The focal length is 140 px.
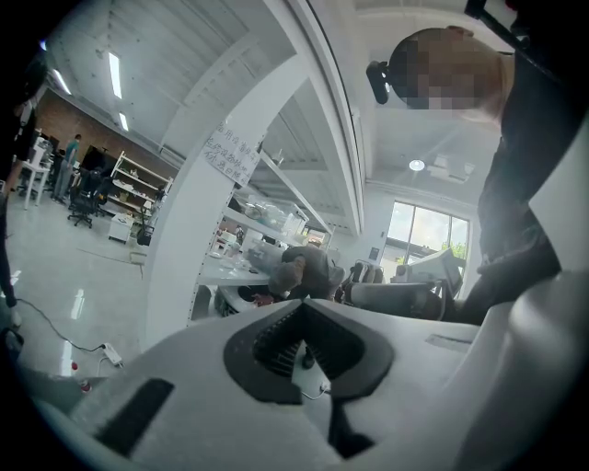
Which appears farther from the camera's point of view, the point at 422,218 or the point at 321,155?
the point at 422,218

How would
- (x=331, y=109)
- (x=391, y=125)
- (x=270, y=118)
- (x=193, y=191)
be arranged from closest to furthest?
(x=193, y=191)
(x=270, y=118)
(x=331, y=109)
(x=391, y=125)

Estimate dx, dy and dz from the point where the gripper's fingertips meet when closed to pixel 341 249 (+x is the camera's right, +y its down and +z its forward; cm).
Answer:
(168.6, 53.8, 484.5)

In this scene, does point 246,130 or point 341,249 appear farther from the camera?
point 341,249

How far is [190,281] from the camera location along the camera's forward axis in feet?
1.792

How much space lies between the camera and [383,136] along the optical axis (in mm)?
3250

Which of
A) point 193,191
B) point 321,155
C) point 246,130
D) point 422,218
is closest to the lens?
point 193,191

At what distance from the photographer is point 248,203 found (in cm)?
148.0

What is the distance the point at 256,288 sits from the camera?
134.4cm

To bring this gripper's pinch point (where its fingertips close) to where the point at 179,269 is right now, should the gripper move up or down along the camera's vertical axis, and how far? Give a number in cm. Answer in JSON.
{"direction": "down", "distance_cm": 10.5}

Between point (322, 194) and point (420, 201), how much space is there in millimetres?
4227

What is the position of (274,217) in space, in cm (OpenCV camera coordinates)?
(-20.2, -15.5, 130.0)

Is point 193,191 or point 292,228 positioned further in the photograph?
point 292,228

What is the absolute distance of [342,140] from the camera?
5.220ft

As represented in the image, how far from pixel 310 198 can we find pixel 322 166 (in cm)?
166.9

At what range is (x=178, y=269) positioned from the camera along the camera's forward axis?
1.598 feet

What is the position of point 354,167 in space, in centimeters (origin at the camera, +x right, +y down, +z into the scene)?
(97.7, -109.8, 207.9)

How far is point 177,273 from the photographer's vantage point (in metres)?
0.485

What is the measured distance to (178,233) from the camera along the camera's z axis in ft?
1.522

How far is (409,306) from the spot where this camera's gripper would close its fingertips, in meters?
0.128

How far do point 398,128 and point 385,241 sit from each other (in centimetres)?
368.8

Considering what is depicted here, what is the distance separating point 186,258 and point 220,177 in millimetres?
394

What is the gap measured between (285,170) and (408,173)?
4.731 m

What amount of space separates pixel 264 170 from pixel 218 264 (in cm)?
83.4

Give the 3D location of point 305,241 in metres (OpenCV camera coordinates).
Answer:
(0.109, 0.092, 1.643)

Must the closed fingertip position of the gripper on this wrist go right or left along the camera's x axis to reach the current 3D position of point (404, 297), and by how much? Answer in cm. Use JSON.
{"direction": "right", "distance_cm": 11.3}

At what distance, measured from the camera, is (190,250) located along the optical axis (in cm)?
52.6
